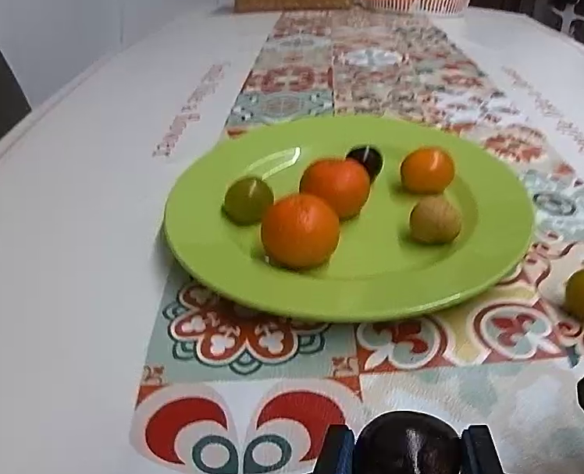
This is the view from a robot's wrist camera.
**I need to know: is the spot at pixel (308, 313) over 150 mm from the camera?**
Yes

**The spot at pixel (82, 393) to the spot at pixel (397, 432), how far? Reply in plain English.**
It comes to 162 mm.

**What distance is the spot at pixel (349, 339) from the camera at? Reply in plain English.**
It's roughly 215 mm from the lens.

